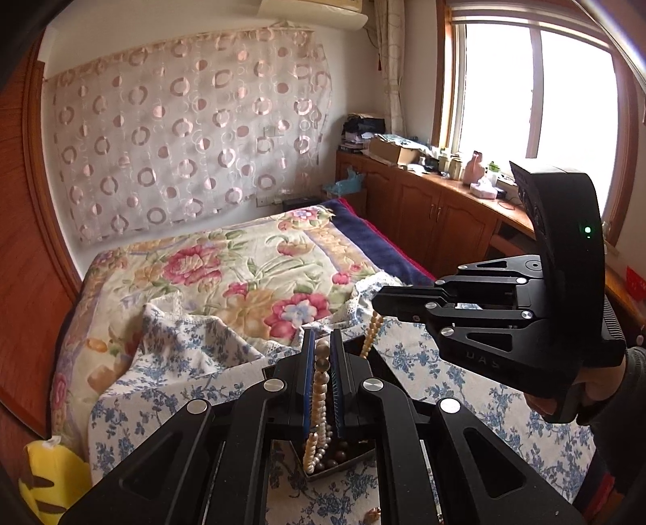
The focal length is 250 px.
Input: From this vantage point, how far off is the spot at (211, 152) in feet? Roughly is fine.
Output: 5 feet.
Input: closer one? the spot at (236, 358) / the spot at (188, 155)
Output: The spot at (236, 358).
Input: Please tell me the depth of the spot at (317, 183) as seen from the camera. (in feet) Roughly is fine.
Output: 7 feet.
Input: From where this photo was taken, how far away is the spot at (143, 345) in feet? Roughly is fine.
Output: 2 feet.
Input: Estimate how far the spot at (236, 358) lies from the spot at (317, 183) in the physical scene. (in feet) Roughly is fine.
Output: 6 feet.
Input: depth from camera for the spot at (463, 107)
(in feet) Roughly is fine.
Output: 4 feet.
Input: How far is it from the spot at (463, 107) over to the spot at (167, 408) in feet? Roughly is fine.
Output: 7 feet.
